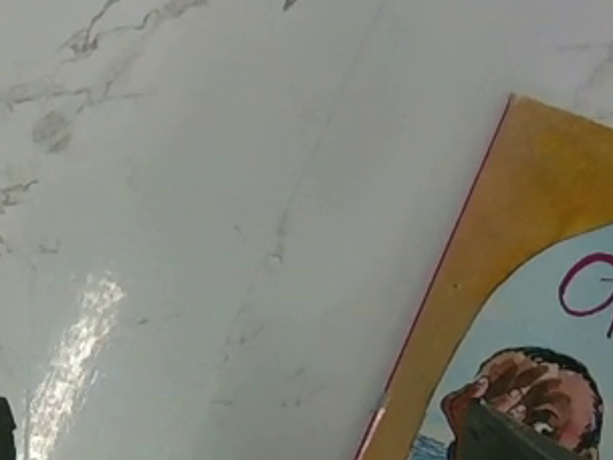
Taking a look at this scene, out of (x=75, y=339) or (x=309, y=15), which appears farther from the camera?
(x=309, y=15)

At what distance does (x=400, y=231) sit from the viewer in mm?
244

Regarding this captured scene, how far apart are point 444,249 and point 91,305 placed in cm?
11.0

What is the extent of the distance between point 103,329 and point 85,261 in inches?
0.88

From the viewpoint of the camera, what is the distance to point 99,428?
0.232m

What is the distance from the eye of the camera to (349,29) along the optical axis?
0.845 feet

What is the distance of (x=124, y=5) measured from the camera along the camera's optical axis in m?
0.259

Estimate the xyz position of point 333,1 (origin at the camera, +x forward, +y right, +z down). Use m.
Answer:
(0.259, 0.008, -0.072)

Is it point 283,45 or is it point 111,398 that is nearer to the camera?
point 111,398

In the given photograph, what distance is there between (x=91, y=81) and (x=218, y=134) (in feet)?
0.147

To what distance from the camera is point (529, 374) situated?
23.1 cm

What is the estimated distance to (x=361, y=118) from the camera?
0.252 m

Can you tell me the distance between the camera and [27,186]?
0.811ft

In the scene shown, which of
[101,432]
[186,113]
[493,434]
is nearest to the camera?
[493,434]

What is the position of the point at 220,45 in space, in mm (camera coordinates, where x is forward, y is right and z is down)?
(257, -28, -58)

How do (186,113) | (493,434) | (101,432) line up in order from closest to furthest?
(493,434) < (101,432) < (186,113)

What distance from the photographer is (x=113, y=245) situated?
9.59 inches

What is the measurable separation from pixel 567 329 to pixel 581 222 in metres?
0.032

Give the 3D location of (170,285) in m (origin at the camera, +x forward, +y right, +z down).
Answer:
(0.241, -0.042, 0.017)

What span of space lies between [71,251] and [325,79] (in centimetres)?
9.6

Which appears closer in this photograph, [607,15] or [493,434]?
[493,434]

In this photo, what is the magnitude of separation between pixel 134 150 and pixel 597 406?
6.26 inches

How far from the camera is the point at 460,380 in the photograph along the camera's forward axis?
9.13 inches
